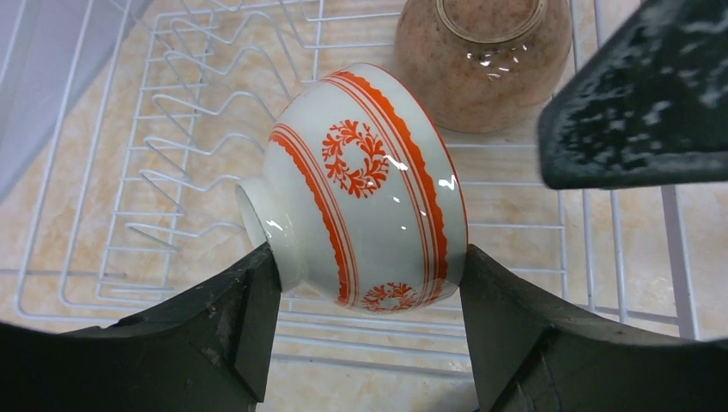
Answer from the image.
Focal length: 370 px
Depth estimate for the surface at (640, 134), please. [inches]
~2.0in
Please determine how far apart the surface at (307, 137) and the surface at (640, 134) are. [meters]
~0.095m
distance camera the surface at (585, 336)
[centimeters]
~6.1cm
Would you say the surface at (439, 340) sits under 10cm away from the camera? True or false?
False
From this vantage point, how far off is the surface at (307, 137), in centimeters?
~12.4cm
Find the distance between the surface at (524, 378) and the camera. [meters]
~0.083m
